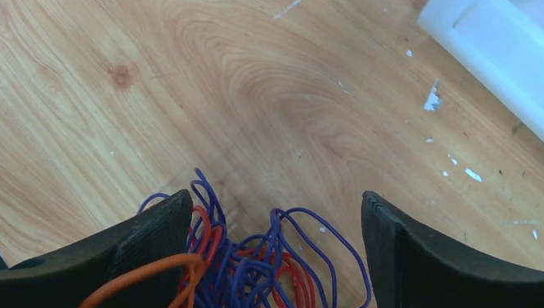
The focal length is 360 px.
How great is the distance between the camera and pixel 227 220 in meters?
0.186

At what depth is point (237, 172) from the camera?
189 millimetres

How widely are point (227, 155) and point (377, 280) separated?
0.102m

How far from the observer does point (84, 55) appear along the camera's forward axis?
21.7 cm

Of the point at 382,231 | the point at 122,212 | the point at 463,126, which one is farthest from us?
the point at 122,212

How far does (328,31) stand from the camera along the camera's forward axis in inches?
7.63

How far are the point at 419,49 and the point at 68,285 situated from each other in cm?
18.2

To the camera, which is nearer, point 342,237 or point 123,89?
point 342,237

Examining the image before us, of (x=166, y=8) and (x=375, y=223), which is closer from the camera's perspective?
(x=375, y=223)

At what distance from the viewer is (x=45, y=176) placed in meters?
0.208

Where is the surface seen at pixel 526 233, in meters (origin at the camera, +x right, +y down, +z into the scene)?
(0.120, 0.037, 0.160)

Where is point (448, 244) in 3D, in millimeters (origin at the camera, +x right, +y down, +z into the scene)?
(45, 23, 87)

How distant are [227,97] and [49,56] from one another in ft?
0.381

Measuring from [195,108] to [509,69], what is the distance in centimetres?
15.2

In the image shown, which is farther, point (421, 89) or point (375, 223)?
point (421, 89)

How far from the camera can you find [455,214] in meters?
0.167

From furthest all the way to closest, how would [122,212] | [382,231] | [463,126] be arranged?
[122,212]
[463,126]
[382,231]

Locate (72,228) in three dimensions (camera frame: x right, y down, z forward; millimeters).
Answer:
(-109, 41, 199)

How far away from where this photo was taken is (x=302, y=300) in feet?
0.557

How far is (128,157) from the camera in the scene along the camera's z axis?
20.1 centimetres

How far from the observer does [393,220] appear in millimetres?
106

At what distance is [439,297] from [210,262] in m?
0.115
